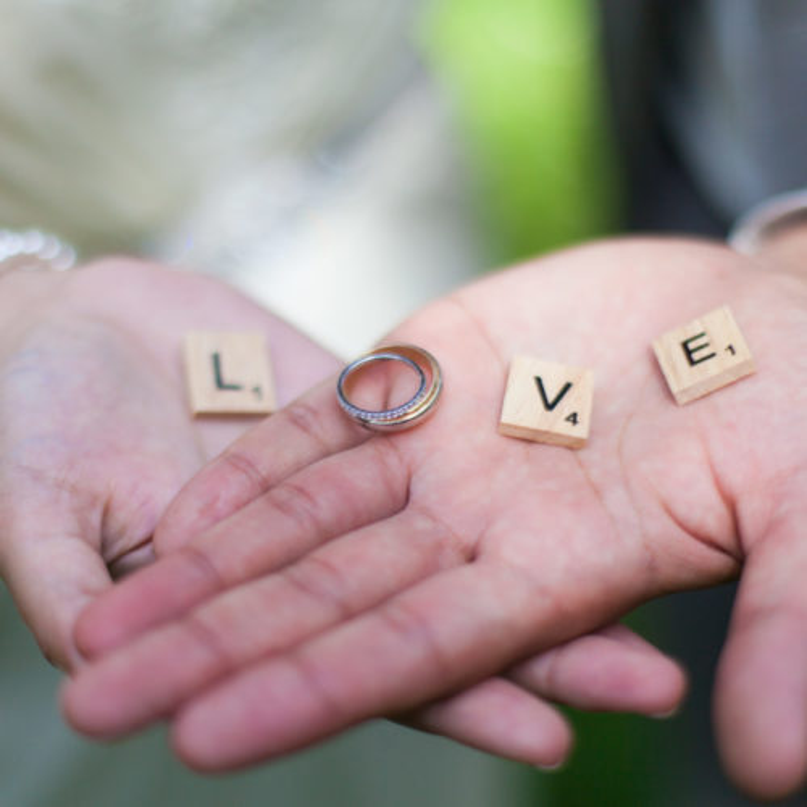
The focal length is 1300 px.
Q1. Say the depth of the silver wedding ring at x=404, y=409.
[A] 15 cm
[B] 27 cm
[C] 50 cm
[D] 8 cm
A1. B

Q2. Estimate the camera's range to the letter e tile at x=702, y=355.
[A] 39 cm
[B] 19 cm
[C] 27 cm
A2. C

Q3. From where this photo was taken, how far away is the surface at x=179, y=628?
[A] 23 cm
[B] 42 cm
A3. A

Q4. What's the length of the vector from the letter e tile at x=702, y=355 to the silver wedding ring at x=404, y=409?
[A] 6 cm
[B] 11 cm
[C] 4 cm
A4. A

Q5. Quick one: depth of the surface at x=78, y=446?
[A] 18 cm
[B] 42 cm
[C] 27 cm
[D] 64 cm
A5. C

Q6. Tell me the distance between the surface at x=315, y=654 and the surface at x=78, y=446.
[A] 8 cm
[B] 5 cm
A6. A

